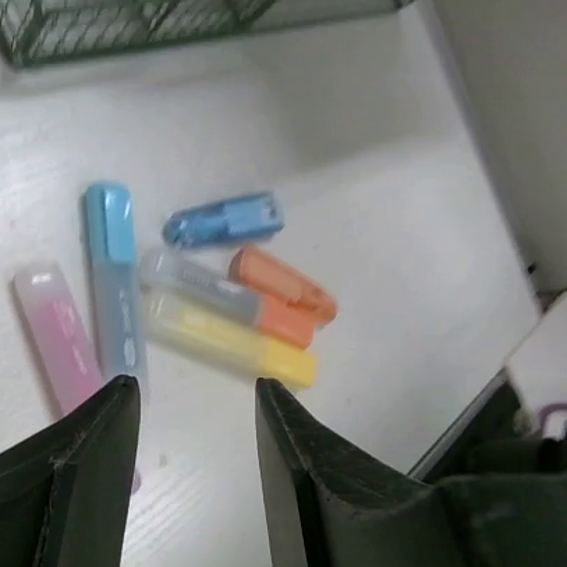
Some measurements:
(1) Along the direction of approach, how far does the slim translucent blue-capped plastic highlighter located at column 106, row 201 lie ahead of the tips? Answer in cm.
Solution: Approximately 14.5 cm
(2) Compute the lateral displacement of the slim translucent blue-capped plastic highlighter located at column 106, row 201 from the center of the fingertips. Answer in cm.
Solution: 5.0 cm to the left
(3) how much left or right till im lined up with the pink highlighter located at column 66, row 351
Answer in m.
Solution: 0.066 m to the left
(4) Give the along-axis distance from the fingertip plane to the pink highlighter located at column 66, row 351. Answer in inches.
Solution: Approximately 2.9 in
